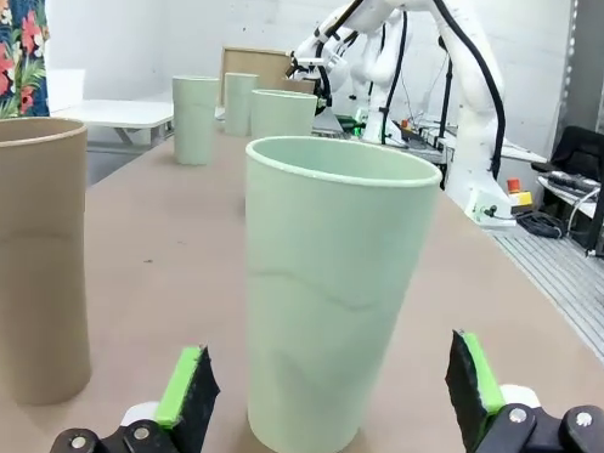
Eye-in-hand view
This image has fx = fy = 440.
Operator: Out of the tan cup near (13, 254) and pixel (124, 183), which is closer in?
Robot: tan cup near (13, 254)
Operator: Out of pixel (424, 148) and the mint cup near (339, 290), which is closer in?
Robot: mint cup near (339, 290)
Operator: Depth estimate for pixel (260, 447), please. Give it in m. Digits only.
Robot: 0.230
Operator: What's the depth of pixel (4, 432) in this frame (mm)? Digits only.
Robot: 195
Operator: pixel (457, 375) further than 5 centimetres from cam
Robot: yes
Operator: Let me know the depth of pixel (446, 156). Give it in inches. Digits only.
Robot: 89.0
